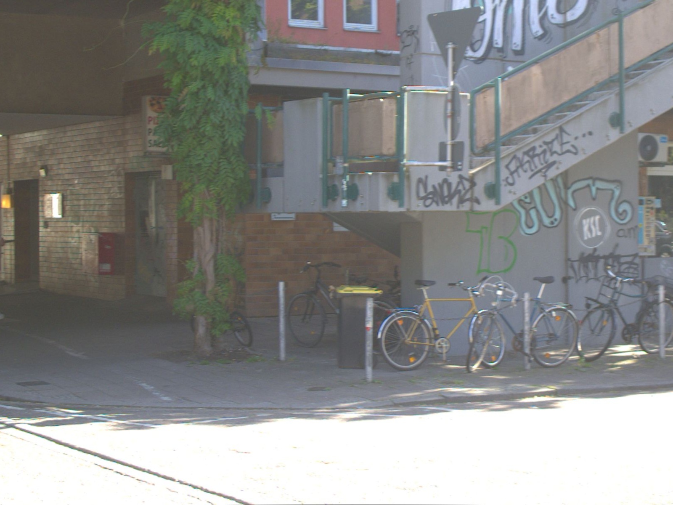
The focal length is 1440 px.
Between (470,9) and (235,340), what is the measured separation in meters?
4.93

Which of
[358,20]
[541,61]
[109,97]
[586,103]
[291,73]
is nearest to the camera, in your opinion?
[586,103]

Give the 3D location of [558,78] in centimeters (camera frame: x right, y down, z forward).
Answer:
(256, -199, 1659)

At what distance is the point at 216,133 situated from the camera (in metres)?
17.0

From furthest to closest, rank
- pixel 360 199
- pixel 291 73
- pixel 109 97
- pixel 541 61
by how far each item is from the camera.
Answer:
1. pixel 109 97
2. pixel 291 73
3. pixel 541 61
4. pixel 360 199

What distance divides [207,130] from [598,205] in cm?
525

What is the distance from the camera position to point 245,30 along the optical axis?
1712 centimetres

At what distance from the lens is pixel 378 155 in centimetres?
1577

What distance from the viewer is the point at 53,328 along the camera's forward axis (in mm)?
21441

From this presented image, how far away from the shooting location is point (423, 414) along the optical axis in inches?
519

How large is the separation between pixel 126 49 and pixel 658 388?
12945 millimetres

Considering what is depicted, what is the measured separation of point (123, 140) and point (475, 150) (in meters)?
11.7

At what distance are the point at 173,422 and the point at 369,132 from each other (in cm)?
456

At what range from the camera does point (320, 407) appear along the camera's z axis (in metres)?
14.0

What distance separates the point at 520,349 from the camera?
656 inches

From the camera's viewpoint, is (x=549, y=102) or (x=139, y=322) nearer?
(x=549, y=102)

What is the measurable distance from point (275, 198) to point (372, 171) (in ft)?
6.90

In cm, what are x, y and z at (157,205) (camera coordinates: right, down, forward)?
(-312, -81, 2505)

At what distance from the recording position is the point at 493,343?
16.2m

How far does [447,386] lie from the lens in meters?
15.2

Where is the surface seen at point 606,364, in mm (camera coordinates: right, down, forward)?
(3215, 1323, 17164)

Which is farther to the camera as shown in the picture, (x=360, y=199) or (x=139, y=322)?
(x=139, y=322)

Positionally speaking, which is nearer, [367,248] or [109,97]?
[367,248]
